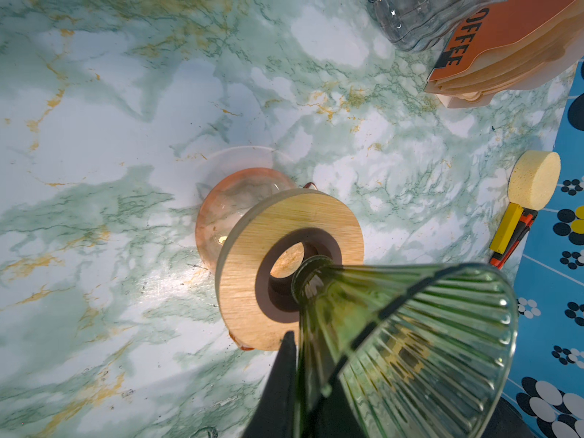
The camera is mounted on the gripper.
For this image, is the camera closer to the spot at 385,38 or not, when compared with the spot at 529,317? True or false?
True
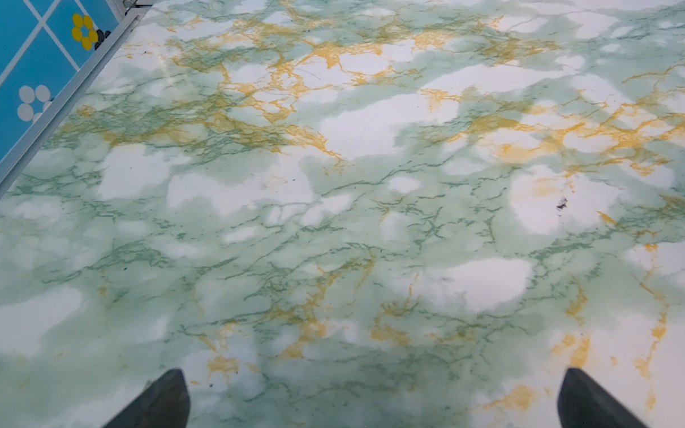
For this image, is the camera closer to the spot at 349,211 or not, when compared with the spot at 371,62? True or false?
True
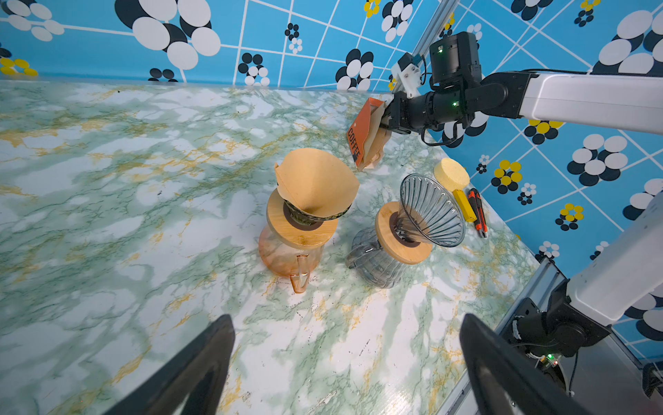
For this image, is the camera closer to the spot at 316,245 or not, when compared with the spot at 445,303? True or false?
True
